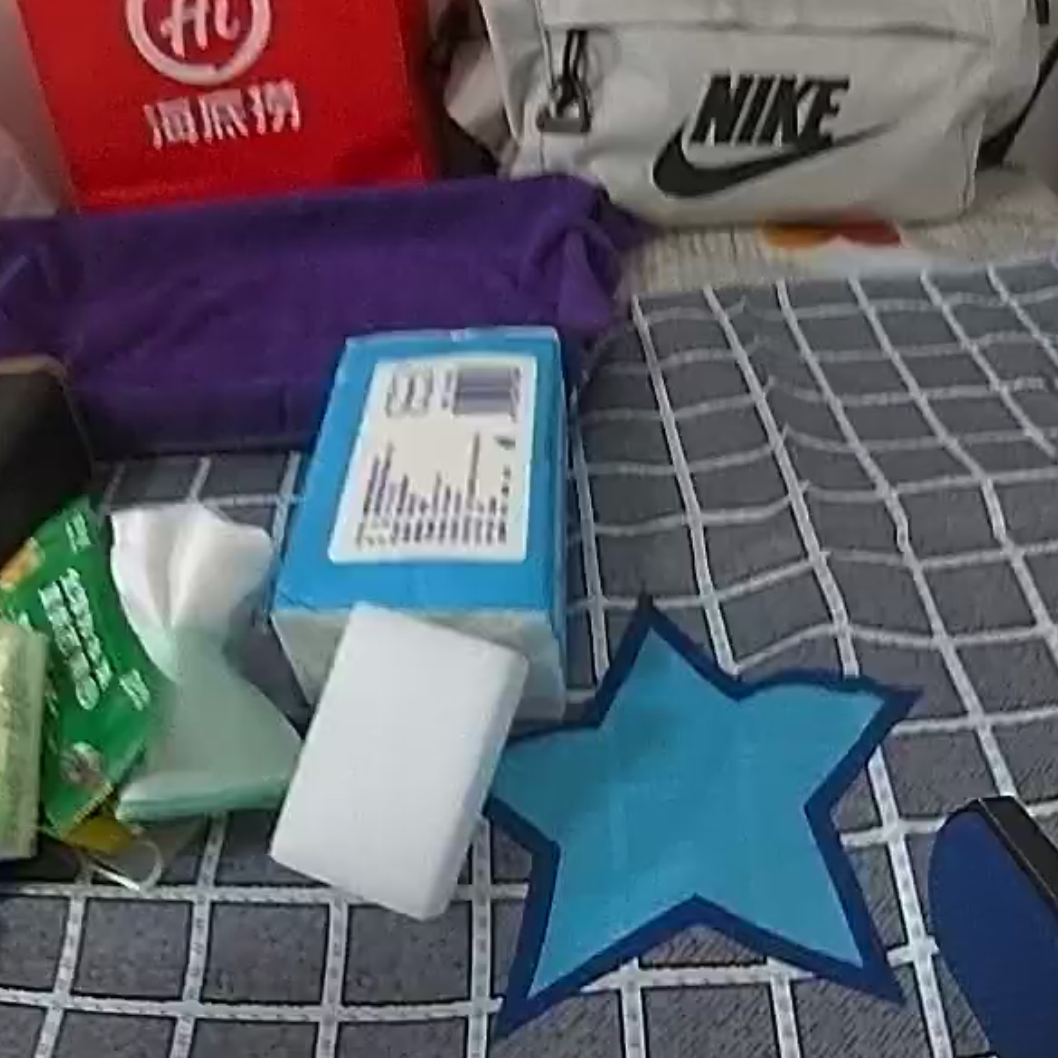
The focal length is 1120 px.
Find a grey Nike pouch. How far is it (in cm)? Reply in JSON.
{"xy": [722, 69], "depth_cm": 57.7}
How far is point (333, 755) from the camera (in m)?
0.31
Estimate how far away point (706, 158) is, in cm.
59.9
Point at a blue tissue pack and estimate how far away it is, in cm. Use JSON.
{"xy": [431, 501], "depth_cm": 37.3}
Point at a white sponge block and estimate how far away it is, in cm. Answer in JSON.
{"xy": [420, 706], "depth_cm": 30.4}
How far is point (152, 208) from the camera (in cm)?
65.6
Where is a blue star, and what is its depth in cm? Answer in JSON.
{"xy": [682, 803], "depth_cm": 32.5}
